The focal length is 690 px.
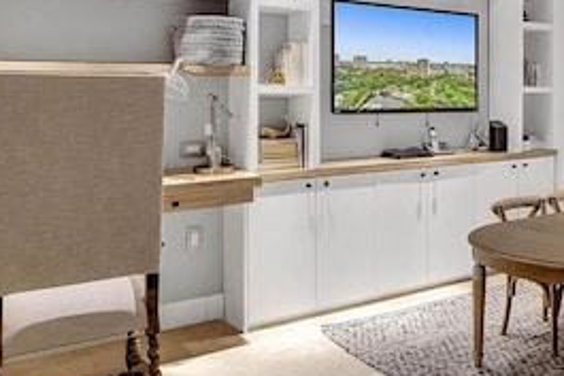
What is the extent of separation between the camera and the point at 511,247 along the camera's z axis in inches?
110

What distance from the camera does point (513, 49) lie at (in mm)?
4747

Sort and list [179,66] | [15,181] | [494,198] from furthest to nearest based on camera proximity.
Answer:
1. [494,198]
2. [179,66]
3. [15,181]

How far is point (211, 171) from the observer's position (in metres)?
3.86

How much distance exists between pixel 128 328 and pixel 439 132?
9.31ft

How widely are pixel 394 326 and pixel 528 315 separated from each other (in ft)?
2.58

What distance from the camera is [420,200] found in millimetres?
4393

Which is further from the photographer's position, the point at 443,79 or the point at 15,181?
the point at 443,79

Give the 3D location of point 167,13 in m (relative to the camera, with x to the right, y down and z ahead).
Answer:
(-0.62, -0.98, 3.88)

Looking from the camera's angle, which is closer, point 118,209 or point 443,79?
point 118,209

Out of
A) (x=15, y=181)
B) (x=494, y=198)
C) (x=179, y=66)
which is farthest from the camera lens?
(x=494, y=198)

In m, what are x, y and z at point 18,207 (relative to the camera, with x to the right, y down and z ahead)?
(-0.86, 0.05, 2.50)

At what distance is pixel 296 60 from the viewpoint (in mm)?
4057

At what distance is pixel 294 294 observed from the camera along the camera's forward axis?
404 cm

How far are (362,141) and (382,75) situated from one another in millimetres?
460

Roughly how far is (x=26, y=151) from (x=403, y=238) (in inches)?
99.3

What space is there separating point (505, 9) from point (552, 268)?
9.27 ft

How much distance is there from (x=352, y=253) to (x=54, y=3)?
2133 mm

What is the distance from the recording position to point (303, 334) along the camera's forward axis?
12.6 ft

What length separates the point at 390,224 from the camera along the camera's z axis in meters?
4.30

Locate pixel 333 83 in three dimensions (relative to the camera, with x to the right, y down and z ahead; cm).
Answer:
(33, -67, 434)

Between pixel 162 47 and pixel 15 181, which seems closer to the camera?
pixel 15 181

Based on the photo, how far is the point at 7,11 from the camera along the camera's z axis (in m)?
3.51
